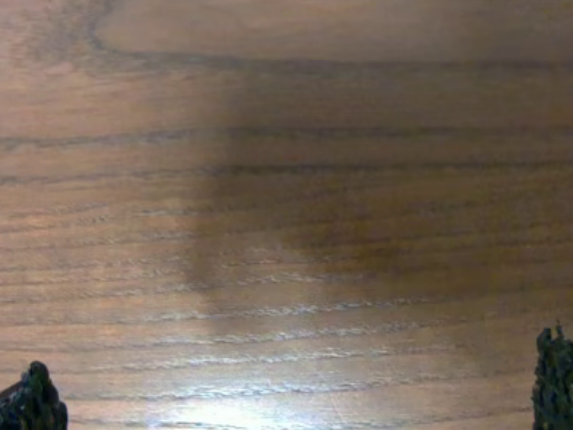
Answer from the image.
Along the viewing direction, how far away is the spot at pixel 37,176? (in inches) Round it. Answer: around 6 in
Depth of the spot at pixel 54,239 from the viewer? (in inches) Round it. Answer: around 6 in
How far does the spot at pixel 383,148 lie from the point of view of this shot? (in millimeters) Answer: around 145 mm
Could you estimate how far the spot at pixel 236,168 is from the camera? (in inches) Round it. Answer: around 6 in
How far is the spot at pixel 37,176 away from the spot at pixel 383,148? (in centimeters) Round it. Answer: around 11 cm
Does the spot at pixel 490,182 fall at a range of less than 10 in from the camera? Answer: yep
